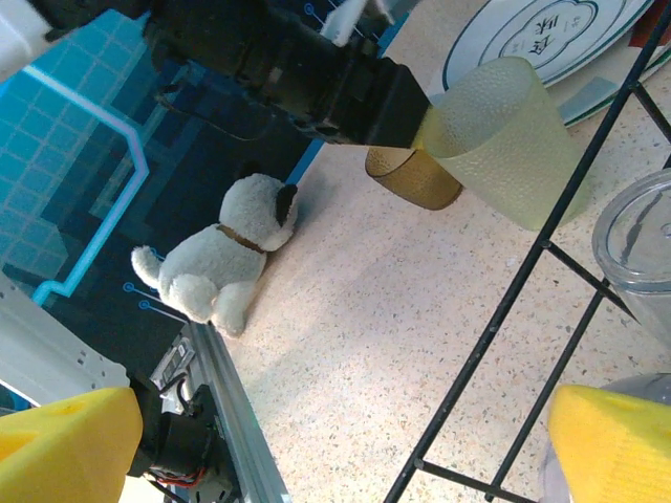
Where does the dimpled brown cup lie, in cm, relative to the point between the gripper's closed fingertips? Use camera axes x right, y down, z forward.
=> 6.2, -10.7, 26.9
